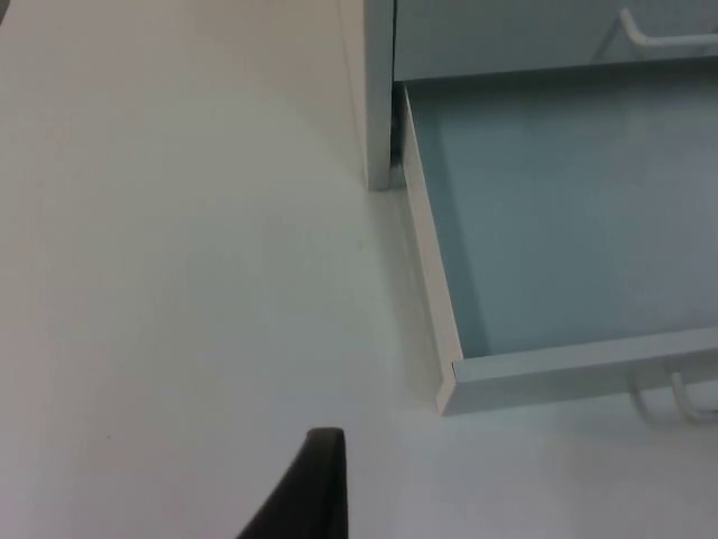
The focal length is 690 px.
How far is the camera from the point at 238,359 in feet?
1.338

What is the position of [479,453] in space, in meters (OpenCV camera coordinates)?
(0.064, 0.094, 0.379)

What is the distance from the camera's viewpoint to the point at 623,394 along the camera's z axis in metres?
0.396

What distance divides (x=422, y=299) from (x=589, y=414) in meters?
0.117

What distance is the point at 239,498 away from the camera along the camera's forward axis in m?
0.367

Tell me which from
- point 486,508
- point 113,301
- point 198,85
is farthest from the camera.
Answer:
point 198,85

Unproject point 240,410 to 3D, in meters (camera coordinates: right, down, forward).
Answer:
(-0.070, 0.073, 0.392)

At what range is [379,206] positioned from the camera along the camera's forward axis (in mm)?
466

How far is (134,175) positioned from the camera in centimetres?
48.0

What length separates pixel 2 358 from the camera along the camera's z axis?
0.409m

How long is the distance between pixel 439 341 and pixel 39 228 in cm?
27.3

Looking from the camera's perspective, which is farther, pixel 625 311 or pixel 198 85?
pixel 198 85

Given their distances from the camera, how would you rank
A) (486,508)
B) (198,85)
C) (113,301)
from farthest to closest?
(198,85) → (113,301) → (486,508)

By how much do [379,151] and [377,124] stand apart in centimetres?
2.4

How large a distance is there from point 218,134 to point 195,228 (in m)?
0.083

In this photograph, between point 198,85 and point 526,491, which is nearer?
point 526,491

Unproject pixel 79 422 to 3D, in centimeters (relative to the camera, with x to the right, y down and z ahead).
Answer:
(-15.9, 7.9, 38.9)

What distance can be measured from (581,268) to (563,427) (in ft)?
0.348

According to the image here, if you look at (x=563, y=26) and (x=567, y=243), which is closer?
(x=563, y=26)

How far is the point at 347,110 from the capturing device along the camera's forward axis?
1.675 ft

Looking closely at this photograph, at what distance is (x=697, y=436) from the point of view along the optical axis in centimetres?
38.3

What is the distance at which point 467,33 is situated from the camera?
1.205ft

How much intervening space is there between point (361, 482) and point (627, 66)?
0.357 metres
